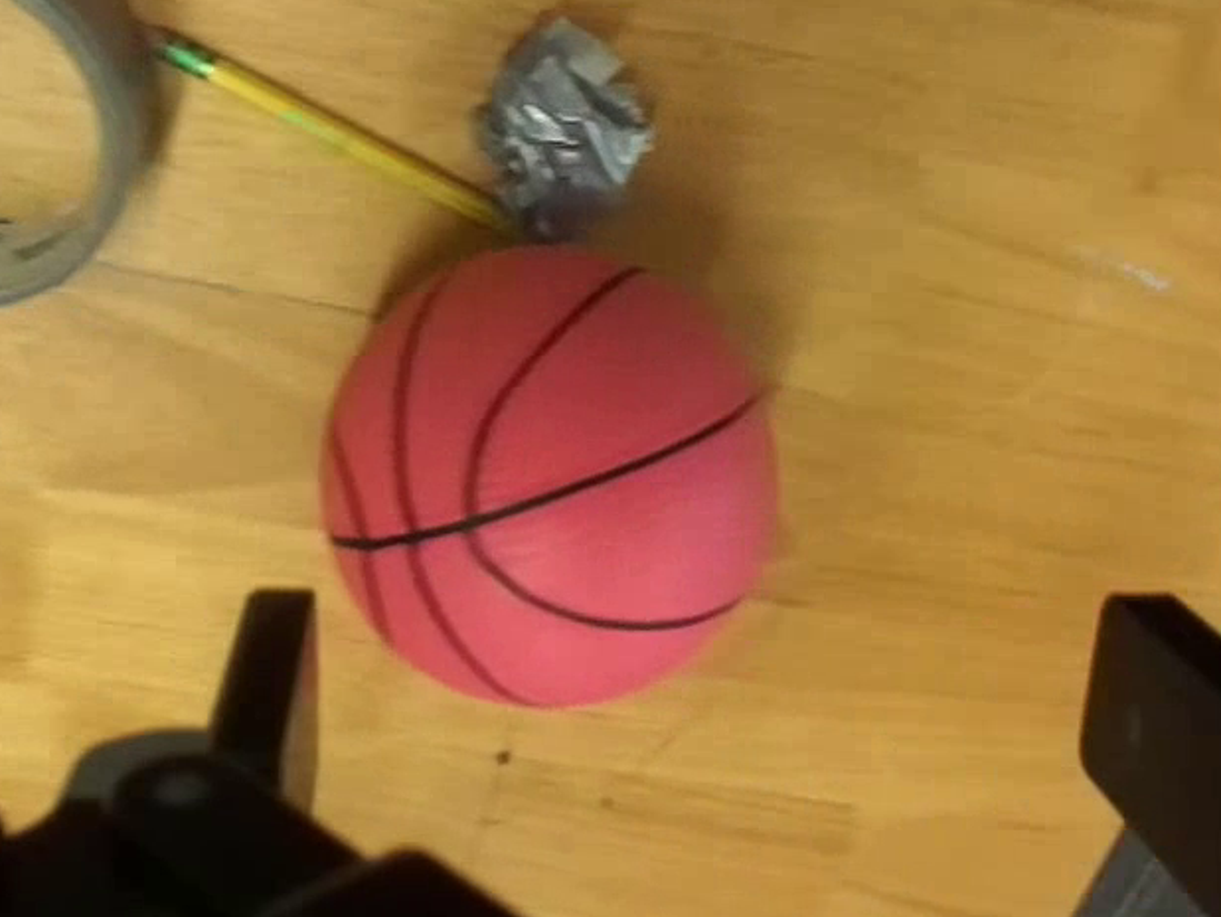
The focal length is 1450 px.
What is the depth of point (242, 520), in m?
0.454
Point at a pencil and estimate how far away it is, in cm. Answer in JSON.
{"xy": [340, 127], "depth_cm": 39.2}
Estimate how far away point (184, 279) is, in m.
0.416
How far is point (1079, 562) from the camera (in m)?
0.471
